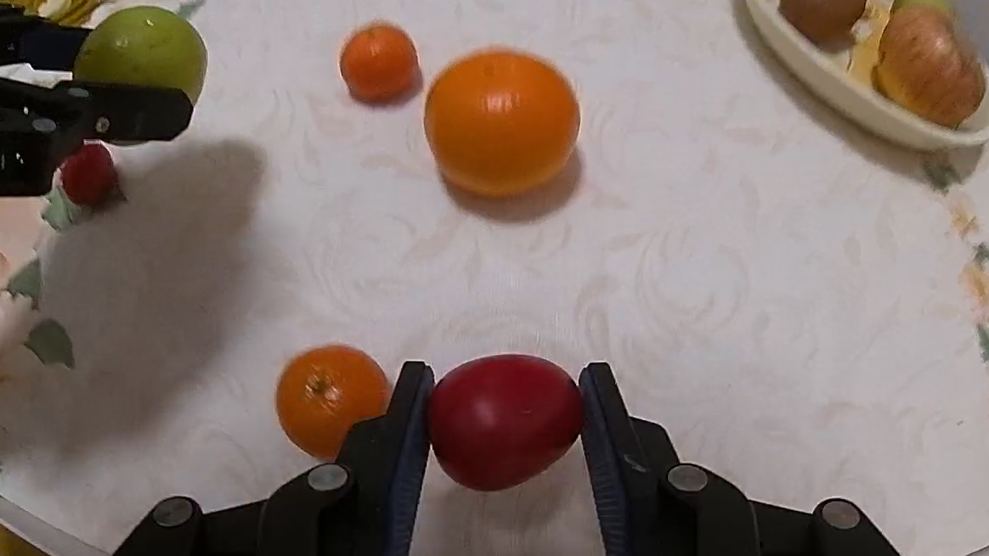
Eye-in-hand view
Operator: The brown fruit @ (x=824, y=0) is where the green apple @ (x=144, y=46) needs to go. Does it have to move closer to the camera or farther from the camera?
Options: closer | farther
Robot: farther
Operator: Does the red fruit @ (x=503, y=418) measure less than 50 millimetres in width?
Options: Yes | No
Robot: Yes
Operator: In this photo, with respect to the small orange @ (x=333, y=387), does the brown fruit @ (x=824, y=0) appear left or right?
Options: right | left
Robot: right
